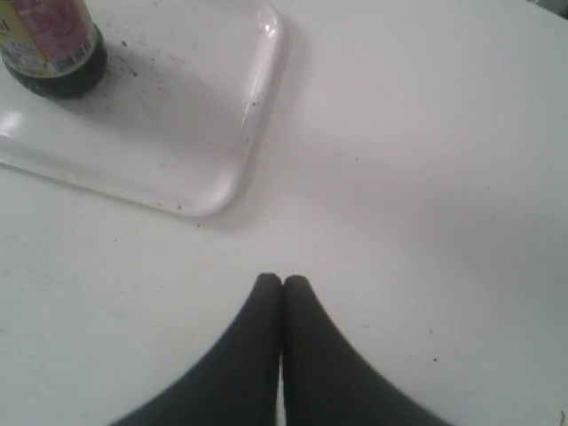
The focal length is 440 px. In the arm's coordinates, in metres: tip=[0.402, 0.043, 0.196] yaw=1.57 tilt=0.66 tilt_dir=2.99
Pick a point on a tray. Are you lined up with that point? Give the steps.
Tray: pixel (178, 133)
Spot straight below the gripper: (243, 320)
Gap right in the image ≈ -0.054 m
Gap up in the image ≈ 0.135 m
Image right, in the arm's axes = (cos(yaw), sin(yaw)) = (cos(1.57), sin(1.57)) = (0.001, 1.000)
Image up, in the arm's axes = (-sin(yaw), cos(yaw)) = (-1.000, 0.001)
Move = gap right × image right + gap up × image up = -0.054 × (0.001, 1.000) + 0.135 × (-1.000, 0.001) = (-0.135, -0.054) m
Goal = tip + move = (0.402, 0.043) + (-0.135, -0.054) = (0.267, -0.011) m
Distance to move = √((-0.135)² + (-0.054)²) = 0.145 m
Lined up (within 0.02 m)? 0.145 ≥ 0.02, so no
